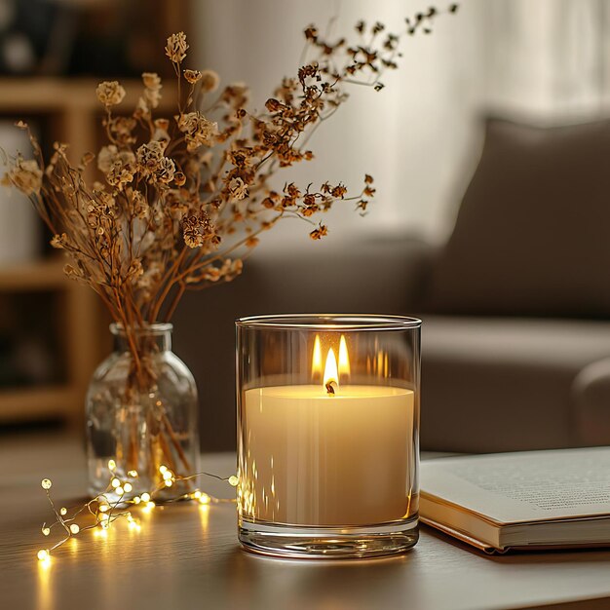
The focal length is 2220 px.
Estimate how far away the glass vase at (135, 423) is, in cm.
114.5
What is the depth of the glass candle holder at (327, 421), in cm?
100.9
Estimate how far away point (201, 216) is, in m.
1.104
